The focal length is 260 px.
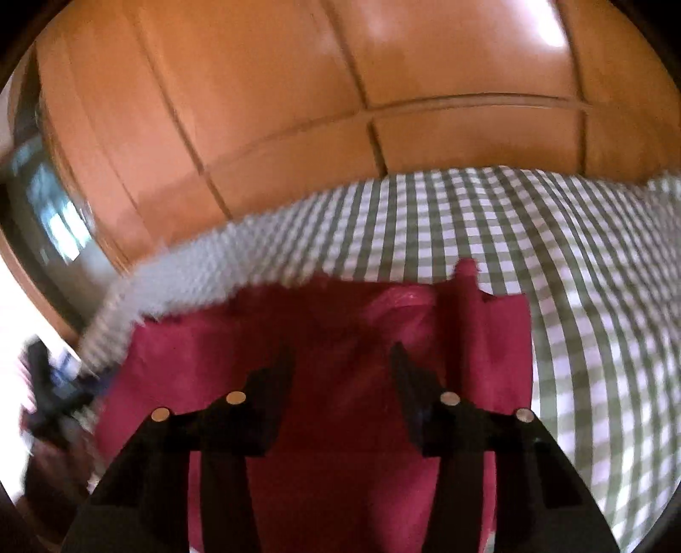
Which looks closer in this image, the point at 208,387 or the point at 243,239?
the point at 208,387

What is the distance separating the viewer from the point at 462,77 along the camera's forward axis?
26.1 cm

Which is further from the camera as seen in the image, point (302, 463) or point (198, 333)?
point (198, 333)

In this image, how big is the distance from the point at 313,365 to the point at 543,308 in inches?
7.87

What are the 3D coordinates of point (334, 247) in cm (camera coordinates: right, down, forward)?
(-0.5, -5.3, 34.3)

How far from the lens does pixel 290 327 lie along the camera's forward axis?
0.239 meters

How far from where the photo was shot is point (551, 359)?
141 millimetres

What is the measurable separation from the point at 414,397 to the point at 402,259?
0.719 ft

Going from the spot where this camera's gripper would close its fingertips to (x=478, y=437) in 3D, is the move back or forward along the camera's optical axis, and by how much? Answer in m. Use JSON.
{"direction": "back", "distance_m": 0.075}

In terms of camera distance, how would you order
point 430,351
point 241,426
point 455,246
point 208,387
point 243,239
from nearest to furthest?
point 241,426
point 430,351
point 208,387
point 455,246
point 243,239

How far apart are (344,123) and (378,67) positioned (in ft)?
0.378

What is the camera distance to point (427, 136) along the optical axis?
1.151ft

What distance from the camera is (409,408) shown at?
0.078 meters

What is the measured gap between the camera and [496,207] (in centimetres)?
27.7

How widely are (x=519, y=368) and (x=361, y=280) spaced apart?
184 millimetres

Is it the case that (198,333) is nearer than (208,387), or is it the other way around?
(208,387)

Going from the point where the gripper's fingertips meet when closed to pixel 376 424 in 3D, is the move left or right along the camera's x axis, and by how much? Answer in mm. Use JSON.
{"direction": "right", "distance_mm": 24}

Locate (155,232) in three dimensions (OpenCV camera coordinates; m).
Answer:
(-0.595, -0.177, 0.690)

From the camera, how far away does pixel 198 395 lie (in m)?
0.222

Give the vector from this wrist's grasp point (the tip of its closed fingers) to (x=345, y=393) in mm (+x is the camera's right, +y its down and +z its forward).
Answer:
(4, 39, 47)

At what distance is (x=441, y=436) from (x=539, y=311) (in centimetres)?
17.7

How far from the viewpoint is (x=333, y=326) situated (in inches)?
8.78

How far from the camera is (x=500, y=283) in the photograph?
0.674 feet

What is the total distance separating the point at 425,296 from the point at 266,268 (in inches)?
9.53

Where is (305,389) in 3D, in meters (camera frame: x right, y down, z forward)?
(-0.025, 0.078, 0.189)

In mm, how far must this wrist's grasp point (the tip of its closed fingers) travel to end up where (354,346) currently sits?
76

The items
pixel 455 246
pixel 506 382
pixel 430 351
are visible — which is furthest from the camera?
pixel 455 246
